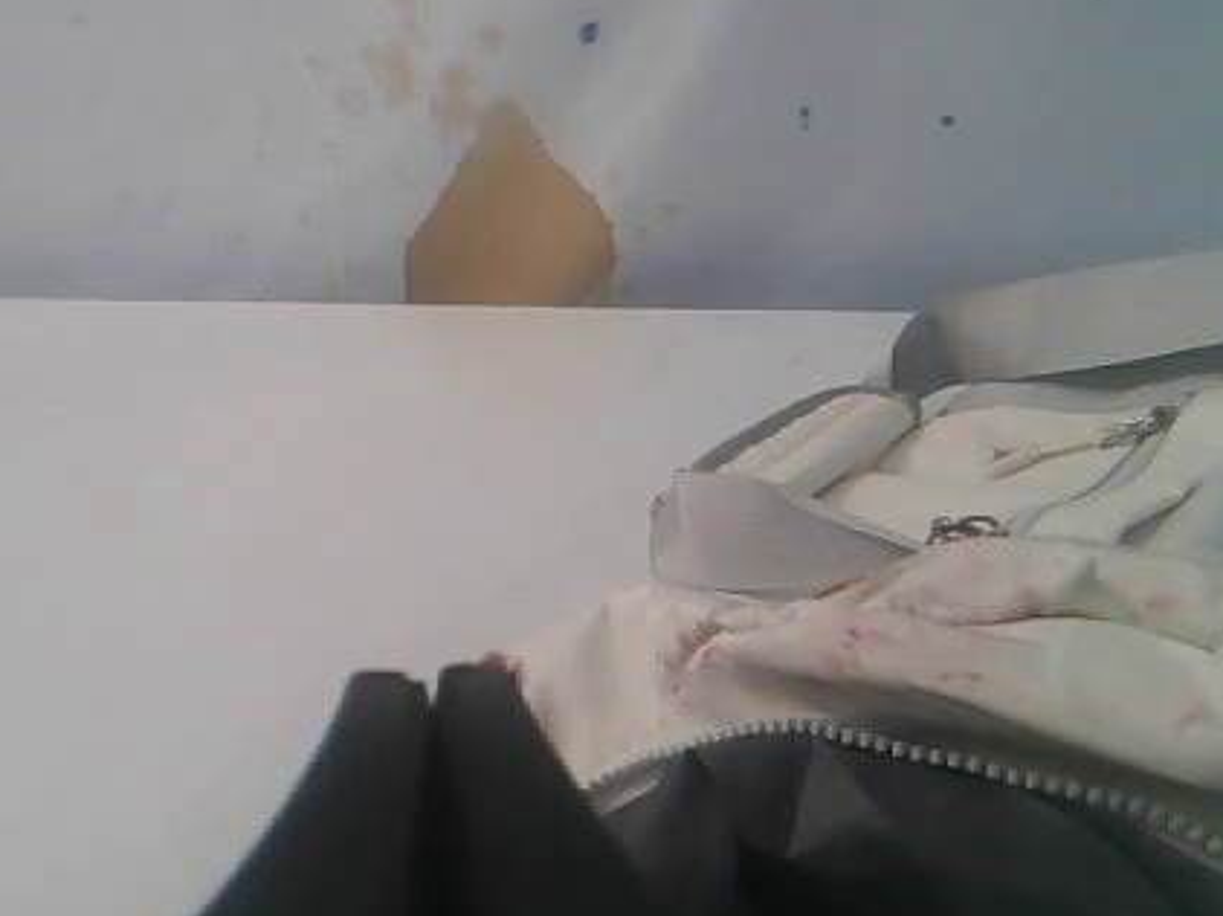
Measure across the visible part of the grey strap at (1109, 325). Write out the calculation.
Real span ~ 4.5 cm
Endpoints: (1102, 267), (1118, 385)
Span in the image = sqrt((1118 - 1102)**2 + (385 - 267)**2) = 119 px
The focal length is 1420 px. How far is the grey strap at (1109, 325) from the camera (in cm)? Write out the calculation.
Distance from the camera = focal length * real span / span in the image = 1420 * 4.5 / 119 = 53.7 cm
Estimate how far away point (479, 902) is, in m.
0.08
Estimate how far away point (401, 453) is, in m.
0.61
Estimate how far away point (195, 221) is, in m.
0.80
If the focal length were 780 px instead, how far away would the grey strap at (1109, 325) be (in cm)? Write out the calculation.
Distance from the camera = focal length * real span / span in the image = 780 * 4.5 / 119 = 29.5 cm
